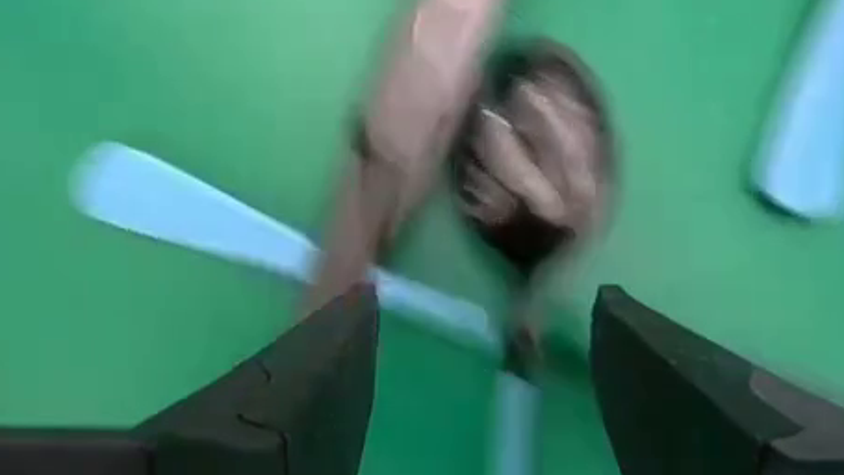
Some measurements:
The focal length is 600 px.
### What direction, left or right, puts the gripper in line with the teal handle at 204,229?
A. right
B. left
B

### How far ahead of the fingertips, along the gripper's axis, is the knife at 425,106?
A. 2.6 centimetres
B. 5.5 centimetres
A

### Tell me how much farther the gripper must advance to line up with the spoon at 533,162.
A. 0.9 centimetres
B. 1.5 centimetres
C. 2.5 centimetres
C

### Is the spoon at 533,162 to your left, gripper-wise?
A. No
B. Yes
A

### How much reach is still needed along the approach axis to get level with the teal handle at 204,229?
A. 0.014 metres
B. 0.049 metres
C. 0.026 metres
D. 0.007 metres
C

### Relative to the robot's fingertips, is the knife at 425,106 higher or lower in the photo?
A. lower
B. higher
B

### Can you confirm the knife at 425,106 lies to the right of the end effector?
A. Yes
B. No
B

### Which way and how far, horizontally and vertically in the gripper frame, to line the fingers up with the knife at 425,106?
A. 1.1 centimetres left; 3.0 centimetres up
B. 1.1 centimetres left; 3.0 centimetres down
A

